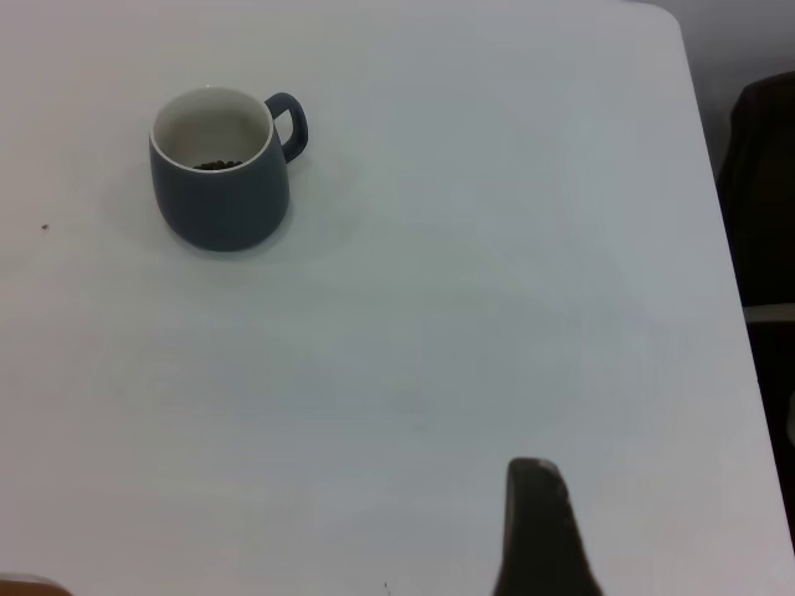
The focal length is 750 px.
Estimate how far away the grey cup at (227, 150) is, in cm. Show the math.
Physical span ≈ 11.0 cm
Edges: (219, 251), (232, 89)
Span in pixels = √((232 − 219)² + (251 − 89)²) = 163 px
Distance from the camera = focal length × physical span ÷ span in pixels = 750 × 11.0 ÷ 163 = 50.6 cm
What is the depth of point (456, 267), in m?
0.538
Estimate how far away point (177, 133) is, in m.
0.489
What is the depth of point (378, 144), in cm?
59.3
